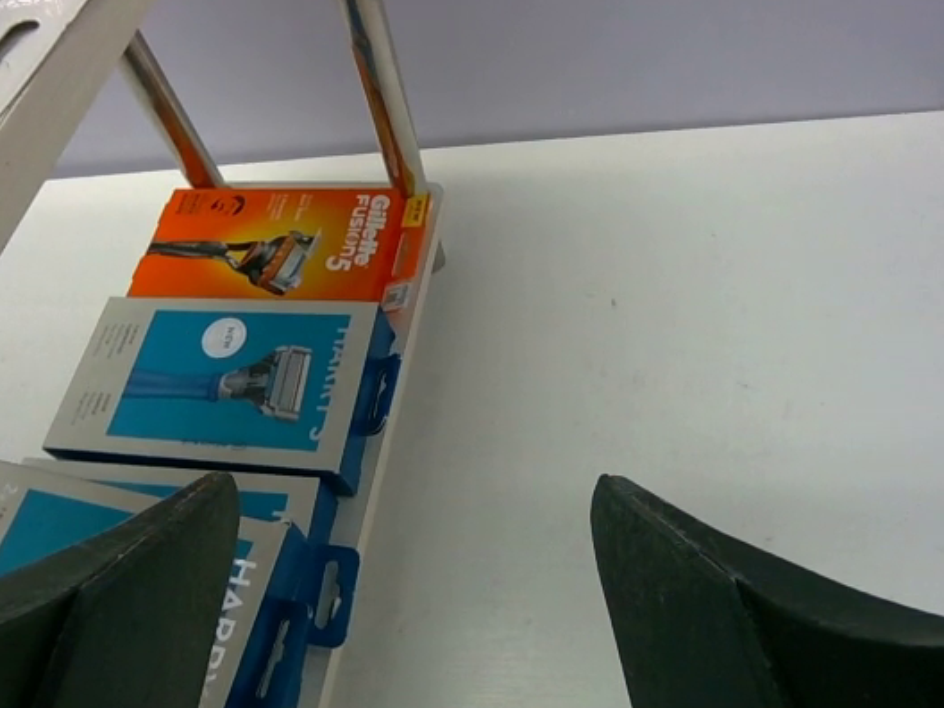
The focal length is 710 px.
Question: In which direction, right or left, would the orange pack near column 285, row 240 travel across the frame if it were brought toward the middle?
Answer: Right.

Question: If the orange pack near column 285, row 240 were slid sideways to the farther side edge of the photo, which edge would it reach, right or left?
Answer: Right.

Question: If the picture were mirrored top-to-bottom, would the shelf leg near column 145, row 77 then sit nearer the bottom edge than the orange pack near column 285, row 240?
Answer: Yes.

